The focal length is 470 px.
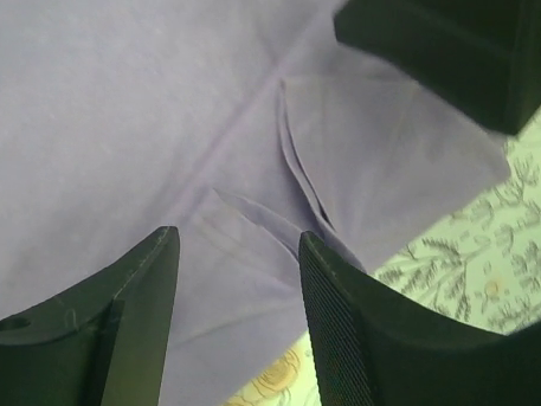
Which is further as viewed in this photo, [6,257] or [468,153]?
[468,153]

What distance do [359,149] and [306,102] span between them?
0.037 metres

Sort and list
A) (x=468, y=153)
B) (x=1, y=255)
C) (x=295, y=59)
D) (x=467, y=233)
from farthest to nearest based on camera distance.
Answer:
1. (x=467, y=233)
2. (x=468, y=153)
3. (x=295, y=59)
4. (x=1, y=255)

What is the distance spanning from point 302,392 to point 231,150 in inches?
5.20

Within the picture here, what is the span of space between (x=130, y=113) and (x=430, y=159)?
6.06 inches

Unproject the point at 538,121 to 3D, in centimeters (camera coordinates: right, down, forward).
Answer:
(15.8, -4.9, 28.2)

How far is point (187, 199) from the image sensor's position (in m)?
0.216

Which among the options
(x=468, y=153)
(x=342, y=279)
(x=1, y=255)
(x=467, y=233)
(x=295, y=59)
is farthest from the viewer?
(x=467, y=233)

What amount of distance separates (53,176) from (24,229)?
2.6 centimetres

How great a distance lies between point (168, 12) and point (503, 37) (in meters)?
0.141

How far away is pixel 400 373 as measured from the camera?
0.056 meters

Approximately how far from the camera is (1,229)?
19.0 centimetres

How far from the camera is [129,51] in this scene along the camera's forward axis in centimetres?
20.0

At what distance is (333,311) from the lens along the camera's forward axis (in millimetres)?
93

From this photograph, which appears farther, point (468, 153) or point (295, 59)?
point (468, 153)

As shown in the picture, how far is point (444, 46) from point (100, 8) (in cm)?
14.2

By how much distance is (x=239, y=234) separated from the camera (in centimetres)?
22.7

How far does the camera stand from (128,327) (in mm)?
85

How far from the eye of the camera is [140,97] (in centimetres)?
20.3

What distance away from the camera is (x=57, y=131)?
0.193 metres

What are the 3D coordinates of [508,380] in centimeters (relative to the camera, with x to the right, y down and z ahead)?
(2.0, 1.5, 4.0)

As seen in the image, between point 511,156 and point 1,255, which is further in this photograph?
point 511,156

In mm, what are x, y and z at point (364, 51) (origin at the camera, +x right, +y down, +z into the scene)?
(34, -55, 169)
